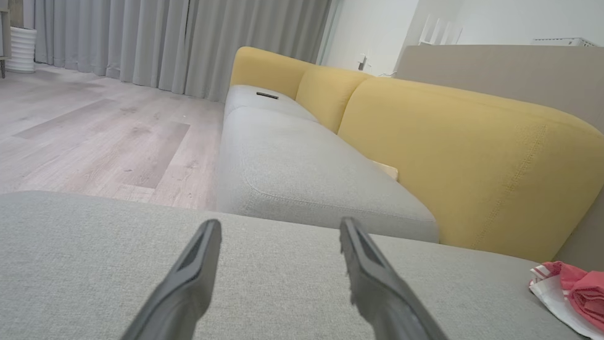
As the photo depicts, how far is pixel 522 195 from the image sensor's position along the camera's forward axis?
74.3 centimetres

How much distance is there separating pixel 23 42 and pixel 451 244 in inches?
133.47

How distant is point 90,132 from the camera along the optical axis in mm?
1604

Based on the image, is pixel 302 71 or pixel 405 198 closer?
pixel 405 198

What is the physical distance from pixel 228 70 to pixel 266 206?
3227mm

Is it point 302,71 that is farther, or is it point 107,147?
point 302,71

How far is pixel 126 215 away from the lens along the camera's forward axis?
1.245ft

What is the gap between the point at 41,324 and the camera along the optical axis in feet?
0.66

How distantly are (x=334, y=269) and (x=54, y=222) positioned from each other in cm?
34.1

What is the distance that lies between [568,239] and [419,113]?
56.6cm

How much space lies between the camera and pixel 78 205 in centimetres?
37.0

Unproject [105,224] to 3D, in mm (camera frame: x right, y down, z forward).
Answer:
(-239, 66, 342)

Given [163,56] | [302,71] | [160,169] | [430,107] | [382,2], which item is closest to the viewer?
[430,107]

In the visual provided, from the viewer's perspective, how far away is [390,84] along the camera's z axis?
1.45 m

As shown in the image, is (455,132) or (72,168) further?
(72,168)

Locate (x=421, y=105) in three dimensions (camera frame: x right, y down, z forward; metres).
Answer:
(0.420, -0.224, 1.125)

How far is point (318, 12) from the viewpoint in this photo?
3.57m

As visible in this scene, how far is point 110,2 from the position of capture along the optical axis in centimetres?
307.7

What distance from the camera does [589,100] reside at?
89.2 centimetres

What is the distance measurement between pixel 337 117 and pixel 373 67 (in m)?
0.66

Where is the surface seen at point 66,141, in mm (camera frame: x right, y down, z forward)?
(-1158, -146, 1403)

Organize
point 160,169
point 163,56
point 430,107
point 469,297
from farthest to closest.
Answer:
point 163,56 → point 160,169 → point 430,107 → point 469,297

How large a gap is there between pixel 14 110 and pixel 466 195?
225.2 cm
